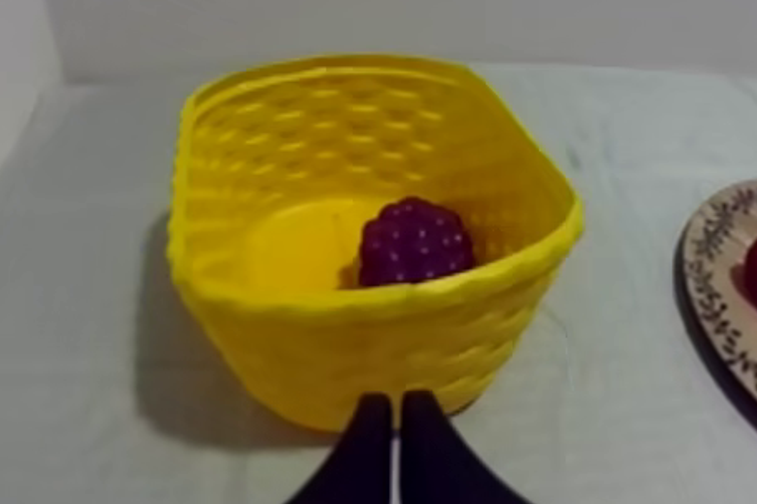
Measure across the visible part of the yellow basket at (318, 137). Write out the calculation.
Actual span ≈ 18.5 cm
Edge pixels: (172, 270), (579, 200)
Span in the image = √((579 − 172)² + (270 − 200)²) = 413 px
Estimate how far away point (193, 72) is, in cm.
66.8
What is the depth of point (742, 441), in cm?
31.6
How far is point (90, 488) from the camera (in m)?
0.305
